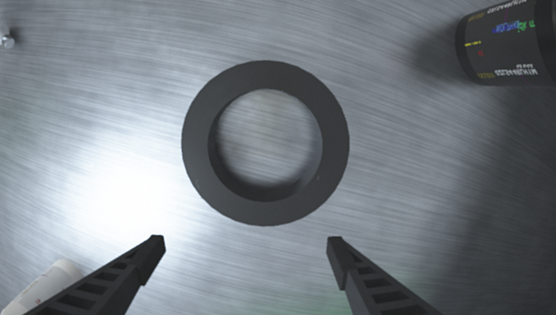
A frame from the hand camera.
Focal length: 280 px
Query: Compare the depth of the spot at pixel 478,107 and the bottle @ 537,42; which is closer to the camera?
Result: The bottle @ 537,42.
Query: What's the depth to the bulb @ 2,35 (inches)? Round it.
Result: 6 in.
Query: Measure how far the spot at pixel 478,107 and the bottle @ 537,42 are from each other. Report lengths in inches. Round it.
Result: 4 in.
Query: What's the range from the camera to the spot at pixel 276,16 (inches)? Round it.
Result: 7 in.
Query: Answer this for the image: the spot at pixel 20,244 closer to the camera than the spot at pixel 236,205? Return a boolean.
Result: False
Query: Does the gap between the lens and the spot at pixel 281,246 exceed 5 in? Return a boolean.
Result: True
